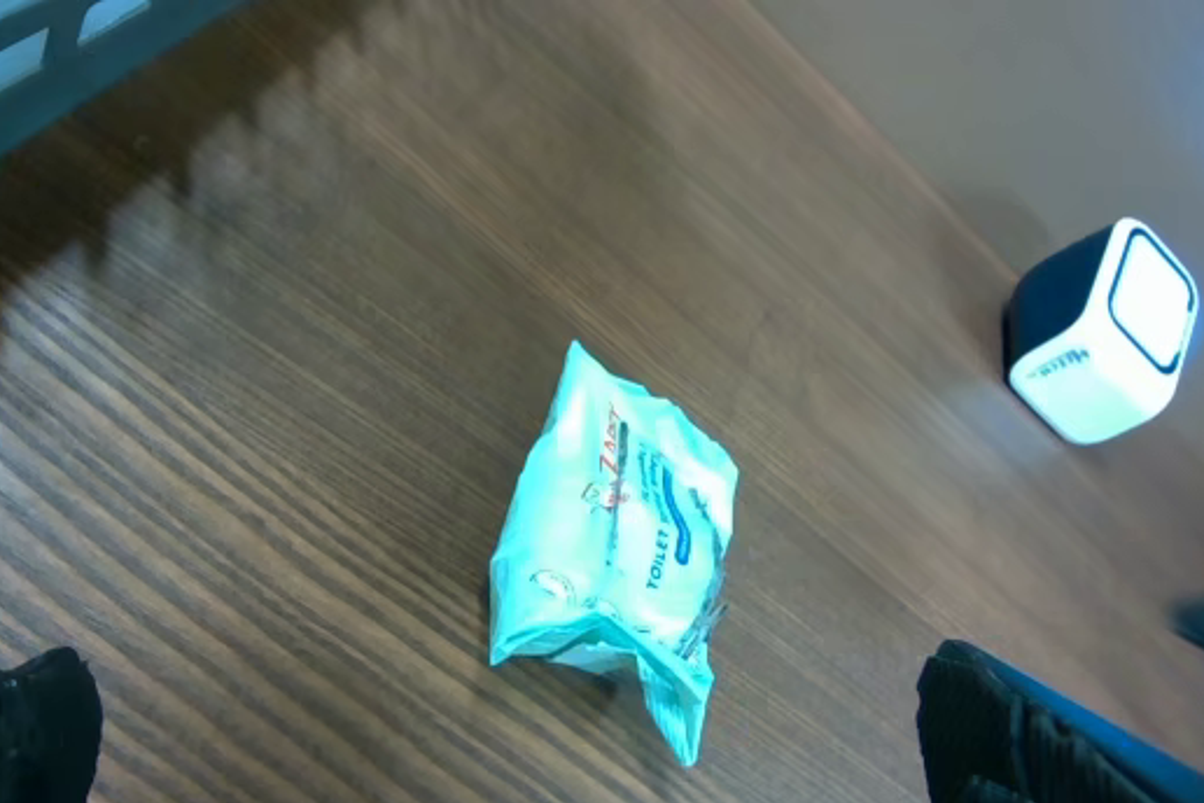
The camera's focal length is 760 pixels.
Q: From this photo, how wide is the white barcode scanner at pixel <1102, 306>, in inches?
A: 5.3 inches.
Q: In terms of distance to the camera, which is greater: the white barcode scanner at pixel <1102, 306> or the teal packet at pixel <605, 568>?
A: The white barcode scanner.
